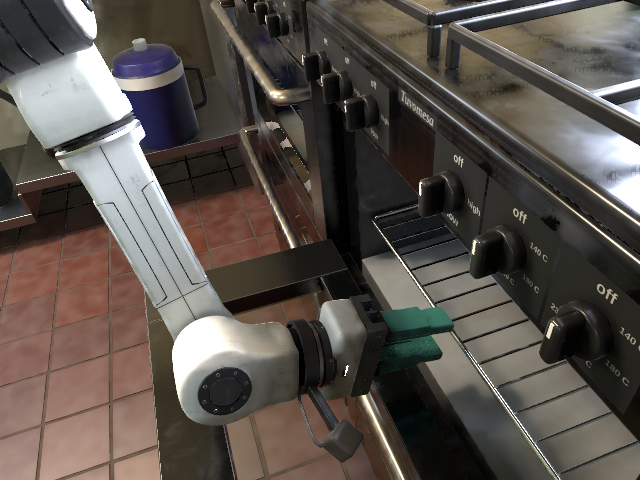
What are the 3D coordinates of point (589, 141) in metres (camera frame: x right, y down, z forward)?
(0.136, -0.050, 0.254)

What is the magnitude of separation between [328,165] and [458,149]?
15.80 inches

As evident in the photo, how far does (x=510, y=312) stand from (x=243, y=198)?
126.5 cm

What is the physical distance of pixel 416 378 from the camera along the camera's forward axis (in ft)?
2.04

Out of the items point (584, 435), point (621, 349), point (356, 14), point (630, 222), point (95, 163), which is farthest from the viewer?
point (584, 435)

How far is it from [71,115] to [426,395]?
476mm

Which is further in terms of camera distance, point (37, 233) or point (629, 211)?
point (37, 233)

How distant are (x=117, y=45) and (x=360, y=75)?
1.78 m

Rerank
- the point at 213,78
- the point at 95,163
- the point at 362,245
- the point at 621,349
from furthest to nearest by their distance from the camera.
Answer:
the point at 213,78, the point at 362,245, the point at 95,163, the point at 621,349

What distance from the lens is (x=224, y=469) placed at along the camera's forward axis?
50.6 centimetres

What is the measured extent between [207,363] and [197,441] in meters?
0.17

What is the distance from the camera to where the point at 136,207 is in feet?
1.41

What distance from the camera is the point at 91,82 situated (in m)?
0.37

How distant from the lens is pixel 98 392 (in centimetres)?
120.8

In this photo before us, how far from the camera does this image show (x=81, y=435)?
1.12 metres

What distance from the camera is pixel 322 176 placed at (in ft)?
2.37

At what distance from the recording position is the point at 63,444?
1110mm

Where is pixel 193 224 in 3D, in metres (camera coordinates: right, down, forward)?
(-0.425, -0.052, 1.693)

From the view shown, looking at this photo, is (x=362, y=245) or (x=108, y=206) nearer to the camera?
(x=108, y=206)

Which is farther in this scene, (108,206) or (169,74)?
(169,74)

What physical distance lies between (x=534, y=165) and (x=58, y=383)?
129.7cm

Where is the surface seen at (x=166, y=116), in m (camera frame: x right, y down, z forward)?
(-0.472, -0.379, 1.548)

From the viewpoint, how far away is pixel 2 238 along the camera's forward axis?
172.8 cm
